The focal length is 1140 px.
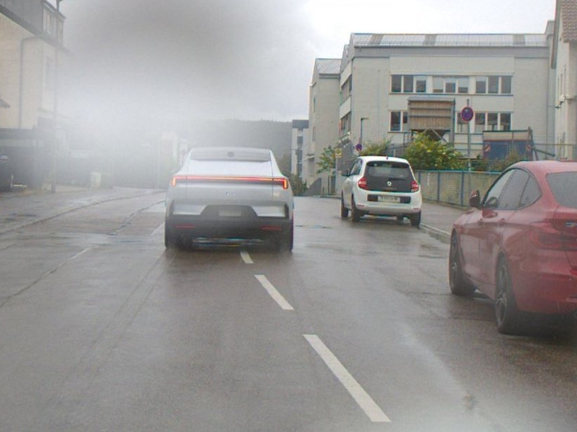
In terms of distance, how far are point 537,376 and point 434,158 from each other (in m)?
36.6

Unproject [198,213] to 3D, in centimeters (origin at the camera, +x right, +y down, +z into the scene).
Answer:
(-129, -4, 1640)

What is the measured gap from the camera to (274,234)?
652 inches

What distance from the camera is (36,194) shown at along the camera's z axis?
33.9m

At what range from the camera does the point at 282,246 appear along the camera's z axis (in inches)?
667

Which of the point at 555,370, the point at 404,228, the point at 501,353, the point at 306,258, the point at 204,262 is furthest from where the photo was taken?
the point at 404,228

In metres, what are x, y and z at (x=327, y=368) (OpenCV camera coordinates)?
(0.26, 1.00, 7.94)

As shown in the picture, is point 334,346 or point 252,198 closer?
point 334,346

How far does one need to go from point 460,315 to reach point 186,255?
20.2 ft

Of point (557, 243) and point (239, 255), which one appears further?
point (239, 255)

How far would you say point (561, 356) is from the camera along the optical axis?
9197mm

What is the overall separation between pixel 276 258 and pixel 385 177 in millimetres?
11544

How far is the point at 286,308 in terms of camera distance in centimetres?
1105

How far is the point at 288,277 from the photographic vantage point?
44.0ft

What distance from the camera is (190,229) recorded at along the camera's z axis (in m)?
16.5

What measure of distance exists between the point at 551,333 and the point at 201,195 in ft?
24.5

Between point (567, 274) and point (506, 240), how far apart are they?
103 cm

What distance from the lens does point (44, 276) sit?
44.1ft

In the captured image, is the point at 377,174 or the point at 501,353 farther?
the point at 377,174

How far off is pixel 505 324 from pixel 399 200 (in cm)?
1705

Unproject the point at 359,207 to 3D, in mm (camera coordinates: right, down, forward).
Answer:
(1673, -197, 27254)

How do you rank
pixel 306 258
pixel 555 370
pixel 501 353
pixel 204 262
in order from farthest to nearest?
pixel 306 258, pixel 204 262, pixel 501 353, pixel 555 370

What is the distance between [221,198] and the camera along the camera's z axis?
53.7 ft
